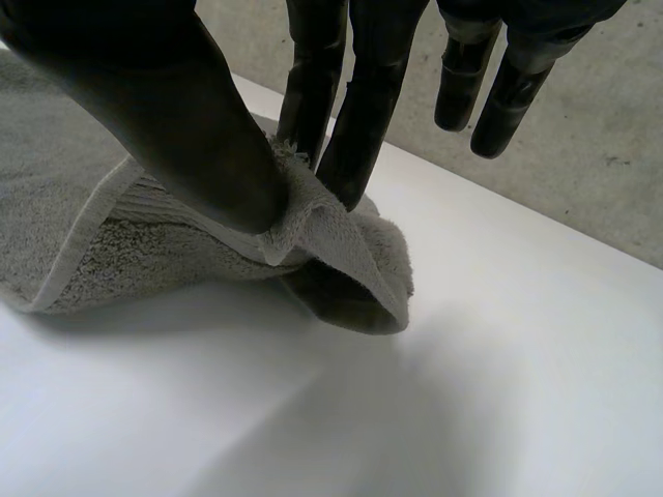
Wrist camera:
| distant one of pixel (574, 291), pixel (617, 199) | Pixel (617, 199). |
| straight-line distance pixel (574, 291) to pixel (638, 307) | 74 mm. |
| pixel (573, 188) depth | 588 mm. |
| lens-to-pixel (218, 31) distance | 920 mm. |
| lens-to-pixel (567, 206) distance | 598 mm. |
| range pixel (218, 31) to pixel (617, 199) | 855 mm. |
